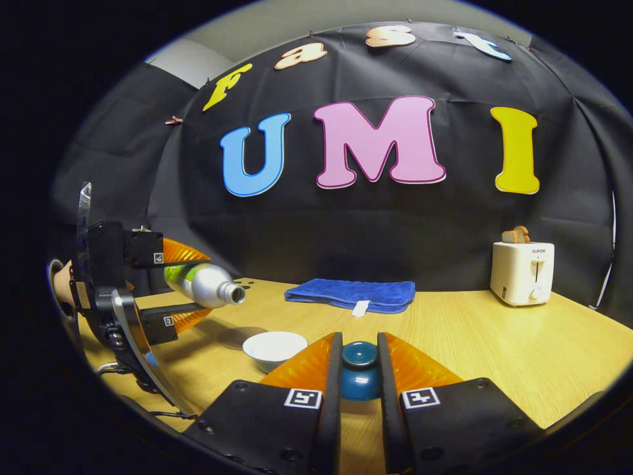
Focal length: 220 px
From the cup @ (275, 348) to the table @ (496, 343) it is 0.31 meters.
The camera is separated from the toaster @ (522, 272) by 0.26 meters.
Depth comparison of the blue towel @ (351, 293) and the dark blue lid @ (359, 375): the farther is the blue towel.
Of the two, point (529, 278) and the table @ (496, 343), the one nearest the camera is the table @ (496, 343).
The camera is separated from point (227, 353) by 0.26 meters.
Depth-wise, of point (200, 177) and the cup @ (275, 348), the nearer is the cup @ (275, 348).
